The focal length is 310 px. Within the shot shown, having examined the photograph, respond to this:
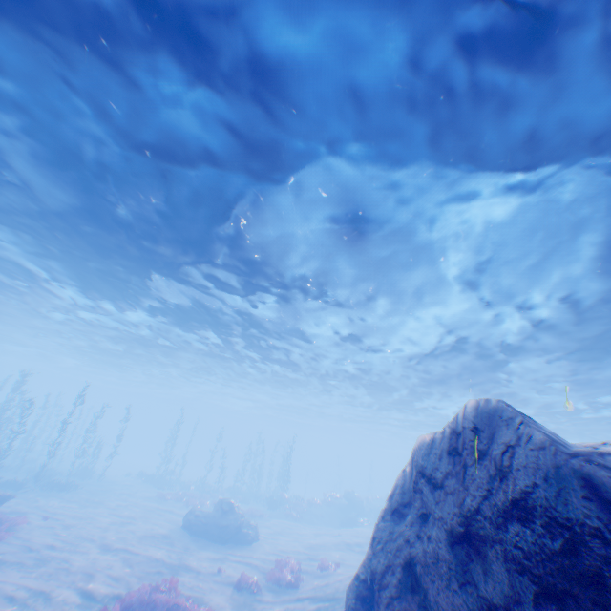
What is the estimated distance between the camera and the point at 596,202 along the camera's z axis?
25.9 ft

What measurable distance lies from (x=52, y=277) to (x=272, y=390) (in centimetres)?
2667

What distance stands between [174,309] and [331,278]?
12000 millimetres

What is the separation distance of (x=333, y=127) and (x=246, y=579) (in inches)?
716

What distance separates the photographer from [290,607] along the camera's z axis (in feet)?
38.8

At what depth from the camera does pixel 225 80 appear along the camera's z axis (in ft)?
22.6

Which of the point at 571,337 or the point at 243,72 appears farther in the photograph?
the point at 571,337

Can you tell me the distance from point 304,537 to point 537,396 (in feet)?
68.1

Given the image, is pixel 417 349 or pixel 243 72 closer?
pixel 243 72

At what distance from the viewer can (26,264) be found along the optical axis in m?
18.0

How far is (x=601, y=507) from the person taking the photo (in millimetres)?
3184

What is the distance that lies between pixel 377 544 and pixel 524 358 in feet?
49.6

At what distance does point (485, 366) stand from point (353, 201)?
1540cm

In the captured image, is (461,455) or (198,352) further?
(198,352)

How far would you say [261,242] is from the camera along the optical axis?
39.2ft

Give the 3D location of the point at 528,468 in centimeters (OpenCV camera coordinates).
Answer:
(272, 199, 373)

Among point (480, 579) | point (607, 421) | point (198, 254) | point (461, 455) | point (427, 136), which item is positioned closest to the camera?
point (480, 579)

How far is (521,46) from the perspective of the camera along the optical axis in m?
5.47

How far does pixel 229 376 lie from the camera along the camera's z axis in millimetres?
36219

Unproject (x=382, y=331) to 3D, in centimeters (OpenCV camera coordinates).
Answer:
(435, 149, 1728)

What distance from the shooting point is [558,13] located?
16.5 feet

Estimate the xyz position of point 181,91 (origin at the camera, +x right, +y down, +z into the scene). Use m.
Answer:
(-2.95, -5.11, 7.28)

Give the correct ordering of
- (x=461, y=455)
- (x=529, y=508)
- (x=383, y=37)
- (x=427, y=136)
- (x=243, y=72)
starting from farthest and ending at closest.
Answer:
1. (x=427, y=136)
2. (x=243, y=72)
3. (x=383, y=37)
4. (x=461, y=455)
5. (x=529, y=508)
